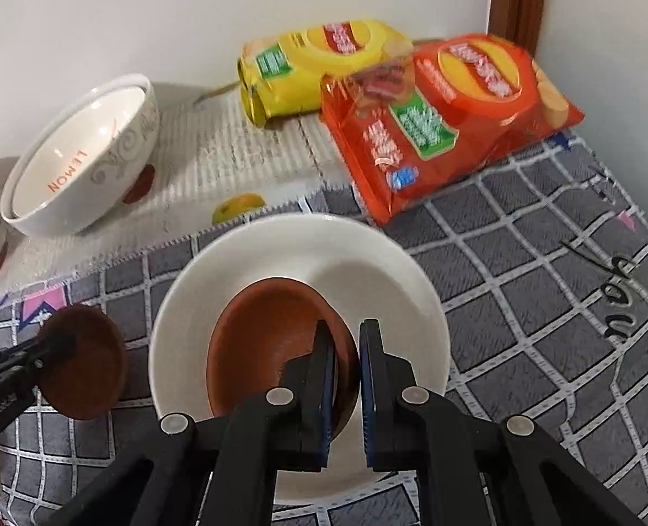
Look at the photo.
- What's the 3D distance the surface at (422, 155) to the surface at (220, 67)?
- About 0.284 meters, straight-line.
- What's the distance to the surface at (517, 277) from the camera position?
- The camera is 0.176 meters from the surface at (517, 277).
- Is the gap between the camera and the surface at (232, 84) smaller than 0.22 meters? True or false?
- False
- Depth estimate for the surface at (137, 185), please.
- The surface at (137, 185) sits about 0.280 meters away.
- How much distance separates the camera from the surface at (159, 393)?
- The surface at (159, 393) sits about 0.121 meters away.
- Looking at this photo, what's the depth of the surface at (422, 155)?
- 0.183 meters from the camera.
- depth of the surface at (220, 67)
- It's roughly 0.332 meters from the lens.
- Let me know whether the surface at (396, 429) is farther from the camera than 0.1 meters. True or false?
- False
